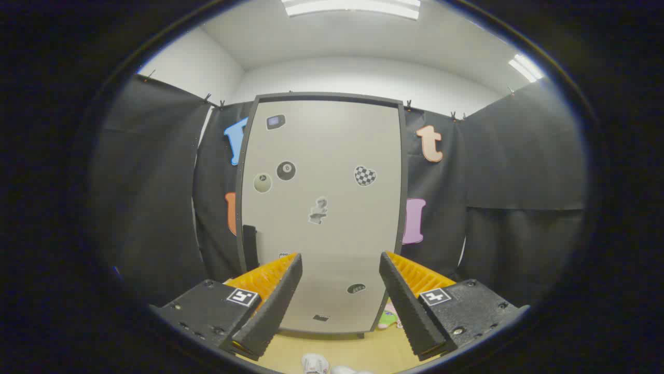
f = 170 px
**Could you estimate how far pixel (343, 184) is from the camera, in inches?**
14.9 in or so.

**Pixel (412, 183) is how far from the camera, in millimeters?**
Its depth is about 950 mm.

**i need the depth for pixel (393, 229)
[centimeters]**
That's 38.3 cm.

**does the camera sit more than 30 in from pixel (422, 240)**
Yes.

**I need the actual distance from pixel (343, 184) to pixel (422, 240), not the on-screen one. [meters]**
Around 0.836 m.

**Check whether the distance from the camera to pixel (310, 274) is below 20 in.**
Yes.

